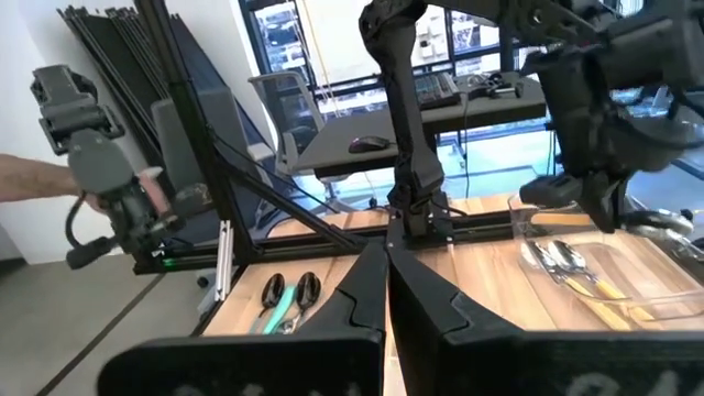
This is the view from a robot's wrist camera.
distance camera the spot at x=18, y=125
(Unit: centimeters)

248.7 centimeters

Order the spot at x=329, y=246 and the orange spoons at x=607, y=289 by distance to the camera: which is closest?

the orange spoons at x=607, y=289

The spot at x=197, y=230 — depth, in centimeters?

180.0 centimeters

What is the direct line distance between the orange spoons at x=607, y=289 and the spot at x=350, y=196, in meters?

2.364 meters

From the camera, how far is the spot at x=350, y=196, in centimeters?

281.2 centimeters

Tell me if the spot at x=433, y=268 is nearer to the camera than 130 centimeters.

yes

